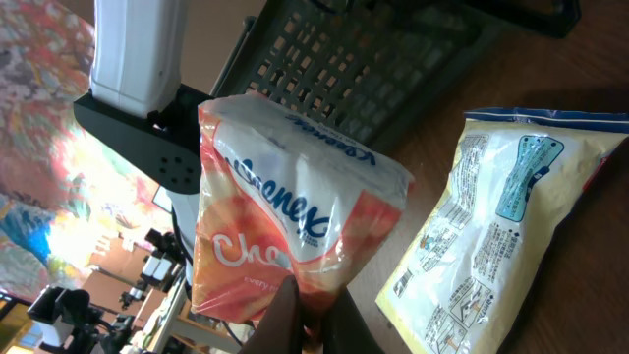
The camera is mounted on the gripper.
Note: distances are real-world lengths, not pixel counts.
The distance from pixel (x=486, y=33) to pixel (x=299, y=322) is 485 mm.
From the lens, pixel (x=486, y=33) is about 429 mm away.
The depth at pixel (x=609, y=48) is 274 mm.
